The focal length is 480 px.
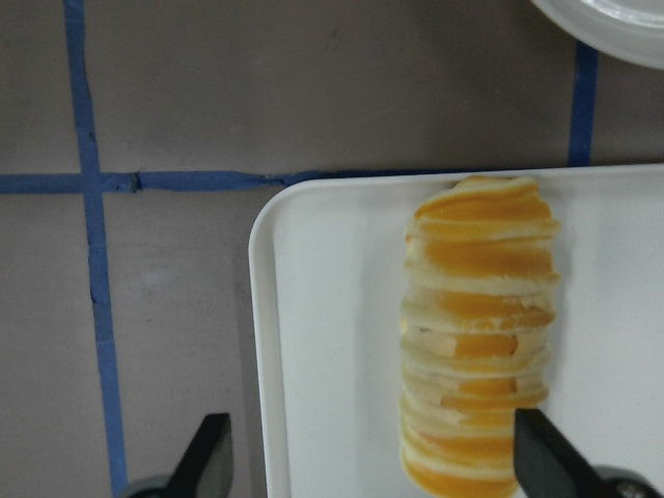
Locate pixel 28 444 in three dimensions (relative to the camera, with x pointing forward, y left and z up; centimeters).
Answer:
(27.2, 17.4, -11.1)

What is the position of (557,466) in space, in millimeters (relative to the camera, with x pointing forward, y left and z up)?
(116, -54, -52)

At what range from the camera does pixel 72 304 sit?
0.837ft

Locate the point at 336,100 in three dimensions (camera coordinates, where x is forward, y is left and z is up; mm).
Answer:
(227, -1, 70)

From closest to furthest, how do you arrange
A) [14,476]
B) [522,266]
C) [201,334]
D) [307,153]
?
[522,266] < [307,153] < [201,334] < [14,476]

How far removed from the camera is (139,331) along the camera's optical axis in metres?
0.26

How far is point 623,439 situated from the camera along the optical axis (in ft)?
0.80

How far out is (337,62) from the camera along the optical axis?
0.734 feet

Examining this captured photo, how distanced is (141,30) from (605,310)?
260 millimetres

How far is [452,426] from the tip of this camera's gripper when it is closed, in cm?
6.5

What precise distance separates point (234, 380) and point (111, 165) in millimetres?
127

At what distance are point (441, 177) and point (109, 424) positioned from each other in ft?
0.73

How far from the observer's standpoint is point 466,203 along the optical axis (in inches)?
7.82

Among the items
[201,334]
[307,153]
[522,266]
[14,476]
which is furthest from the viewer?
[14,476]

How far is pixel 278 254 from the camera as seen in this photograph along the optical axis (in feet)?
0.79

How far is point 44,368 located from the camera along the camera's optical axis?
0.863 ft

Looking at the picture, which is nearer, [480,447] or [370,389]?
[480,447]

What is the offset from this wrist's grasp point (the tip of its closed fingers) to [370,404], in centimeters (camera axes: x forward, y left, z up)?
(9.1, -0.7, -2.3)

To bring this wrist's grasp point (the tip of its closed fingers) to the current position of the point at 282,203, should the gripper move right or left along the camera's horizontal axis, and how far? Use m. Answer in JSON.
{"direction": "left", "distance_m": 0.037}

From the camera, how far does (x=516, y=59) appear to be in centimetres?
21.8

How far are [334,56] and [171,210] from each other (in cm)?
10.9

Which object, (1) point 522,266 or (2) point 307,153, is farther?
(2) point 307,153

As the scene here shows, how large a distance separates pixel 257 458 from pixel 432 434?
0.10 metres

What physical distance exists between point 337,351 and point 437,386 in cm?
5.8

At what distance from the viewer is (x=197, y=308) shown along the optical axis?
25.0 cm

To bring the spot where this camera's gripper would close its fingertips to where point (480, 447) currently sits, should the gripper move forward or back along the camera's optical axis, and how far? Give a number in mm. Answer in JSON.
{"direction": "forward", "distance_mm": 46}

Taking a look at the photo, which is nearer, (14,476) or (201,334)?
(201,334)
